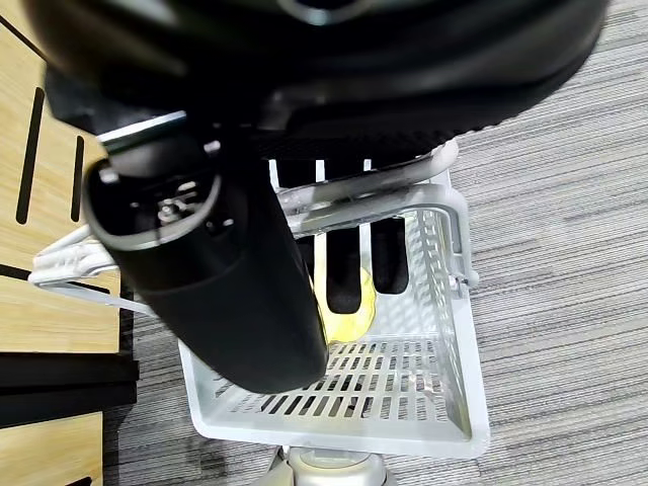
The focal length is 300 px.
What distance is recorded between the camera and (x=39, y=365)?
44.6 cm

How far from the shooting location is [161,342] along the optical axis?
2.122 feet

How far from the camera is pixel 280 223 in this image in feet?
0.228

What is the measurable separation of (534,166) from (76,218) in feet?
2.944

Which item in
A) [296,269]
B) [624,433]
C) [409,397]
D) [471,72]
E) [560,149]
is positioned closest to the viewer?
[471,72]

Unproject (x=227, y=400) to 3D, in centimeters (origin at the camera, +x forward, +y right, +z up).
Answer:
(32.5, -10.0, -15.6)

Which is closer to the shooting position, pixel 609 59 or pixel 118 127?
pixel 118 127

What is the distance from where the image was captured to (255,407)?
0.322 m

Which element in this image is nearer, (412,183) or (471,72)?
(471,72)

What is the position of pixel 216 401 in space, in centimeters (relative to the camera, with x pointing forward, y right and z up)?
(32.0, -11.0, -15.5)

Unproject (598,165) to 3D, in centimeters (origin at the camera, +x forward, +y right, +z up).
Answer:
(60.5, 54.8, 17.3)

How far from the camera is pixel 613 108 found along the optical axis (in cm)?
63.6

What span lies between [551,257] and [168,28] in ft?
2.264

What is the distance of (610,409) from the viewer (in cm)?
48.5

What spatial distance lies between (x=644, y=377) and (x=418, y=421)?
48.8cm

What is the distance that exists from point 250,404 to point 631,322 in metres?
0.632

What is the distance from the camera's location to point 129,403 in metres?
0.596

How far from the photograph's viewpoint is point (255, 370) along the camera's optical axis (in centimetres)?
8.3

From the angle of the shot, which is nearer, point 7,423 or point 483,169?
point 7,423

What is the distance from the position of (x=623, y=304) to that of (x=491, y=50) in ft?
2.309

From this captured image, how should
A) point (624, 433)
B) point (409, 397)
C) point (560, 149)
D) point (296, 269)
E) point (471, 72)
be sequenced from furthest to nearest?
point (560, 149) → point (624, 433) → point (409, 397) → point (296, 269) → point (471, 72)

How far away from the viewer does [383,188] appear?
0.093 metres
